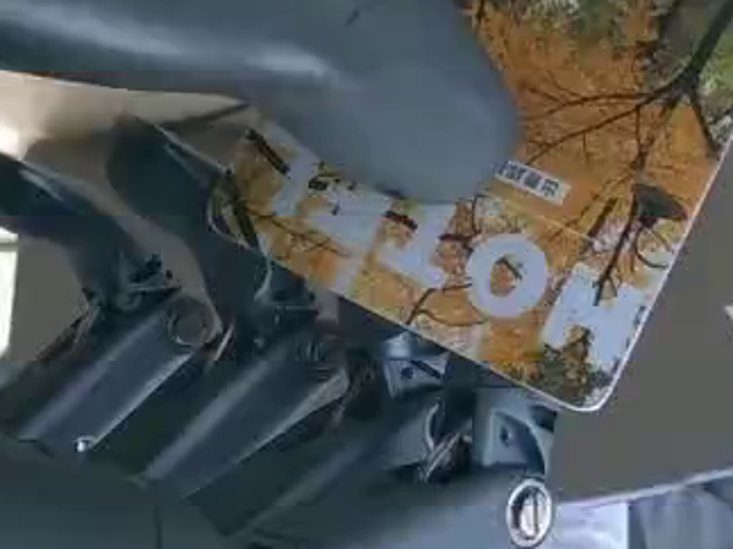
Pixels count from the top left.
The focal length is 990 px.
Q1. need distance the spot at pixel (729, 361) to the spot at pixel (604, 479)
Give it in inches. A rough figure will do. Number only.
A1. 3

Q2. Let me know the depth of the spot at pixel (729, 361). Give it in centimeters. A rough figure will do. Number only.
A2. 37

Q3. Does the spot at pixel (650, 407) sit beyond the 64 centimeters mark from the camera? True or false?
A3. false

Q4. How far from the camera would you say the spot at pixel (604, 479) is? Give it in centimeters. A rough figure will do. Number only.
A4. 33

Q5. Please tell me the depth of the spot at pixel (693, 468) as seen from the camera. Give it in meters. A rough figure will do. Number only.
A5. 0.33

